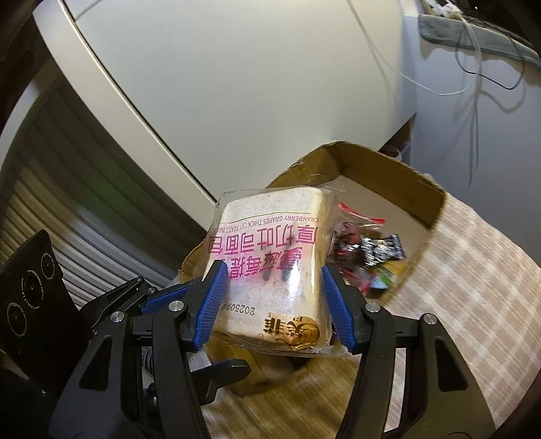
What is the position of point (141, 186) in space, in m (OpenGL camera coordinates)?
(-0.249, 0.053, -0.344)

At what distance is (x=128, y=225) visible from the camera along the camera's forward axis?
0.363 metres

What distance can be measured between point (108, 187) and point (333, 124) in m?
0.437

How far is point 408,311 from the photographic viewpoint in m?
0.153

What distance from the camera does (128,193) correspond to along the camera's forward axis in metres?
0.335

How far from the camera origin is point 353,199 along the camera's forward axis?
25.3 cm

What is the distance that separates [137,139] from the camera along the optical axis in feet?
0.633

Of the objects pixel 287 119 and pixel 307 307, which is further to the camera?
pixel 287 119

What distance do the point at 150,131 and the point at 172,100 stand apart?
0.045 meters

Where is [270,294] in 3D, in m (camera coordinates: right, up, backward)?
(0.000, -0.042, -0.105)

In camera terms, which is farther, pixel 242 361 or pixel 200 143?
pixel 200 143

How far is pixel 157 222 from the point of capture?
15.72 inches

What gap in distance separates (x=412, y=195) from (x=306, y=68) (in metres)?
0.236

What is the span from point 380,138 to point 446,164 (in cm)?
31.4

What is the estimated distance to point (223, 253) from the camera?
13.1 cm

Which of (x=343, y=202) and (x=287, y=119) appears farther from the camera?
(x=287, y=119)

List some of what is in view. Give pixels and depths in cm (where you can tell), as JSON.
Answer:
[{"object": "bread pack", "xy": [271, 270], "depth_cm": 11.2}, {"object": "counter", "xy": [473, 304]}, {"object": "cardboard box", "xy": [389, 176], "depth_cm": 20.7}]

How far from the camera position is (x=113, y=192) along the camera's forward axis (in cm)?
31.5
